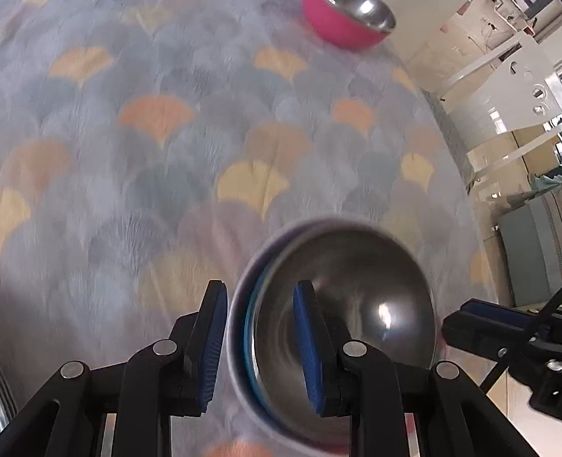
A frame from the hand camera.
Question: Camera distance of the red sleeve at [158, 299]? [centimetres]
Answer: Can't see any red sleeve.

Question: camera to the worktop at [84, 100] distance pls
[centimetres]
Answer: 19.3 centimeters.

